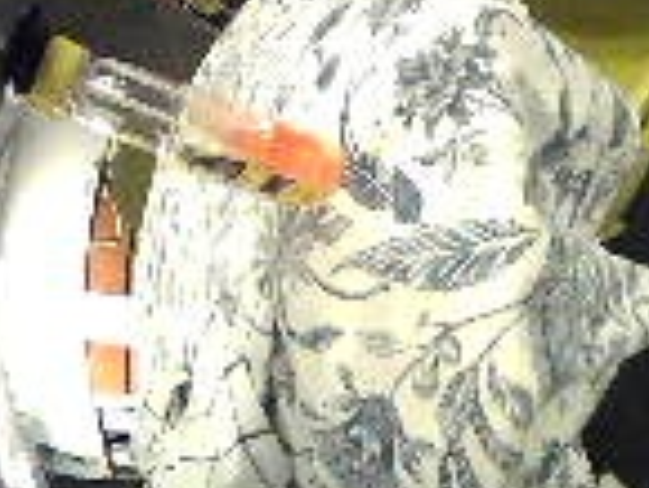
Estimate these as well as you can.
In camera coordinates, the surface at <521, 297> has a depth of 0.130m.
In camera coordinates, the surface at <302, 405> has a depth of 0.250m.
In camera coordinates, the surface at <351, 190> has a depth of 0.228m.
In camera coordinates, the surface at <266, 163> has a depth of 0.207m.
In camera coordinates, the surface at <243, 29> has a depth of 0.569m.
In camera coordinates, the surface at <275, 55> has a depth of 0.398m.
